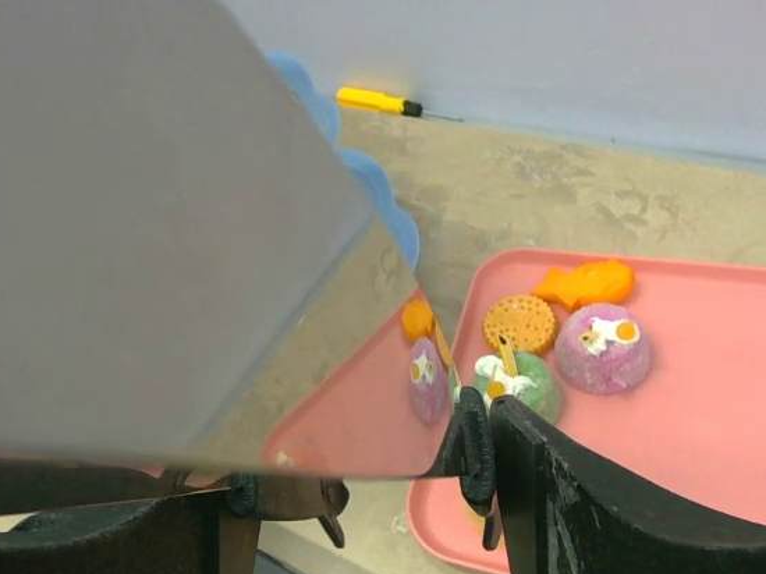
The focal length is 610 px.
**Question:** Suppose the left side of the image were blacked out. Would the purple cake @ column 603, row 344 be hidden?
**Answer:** no

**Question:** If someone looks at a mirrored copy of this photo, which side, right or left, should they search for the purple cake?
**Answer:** left

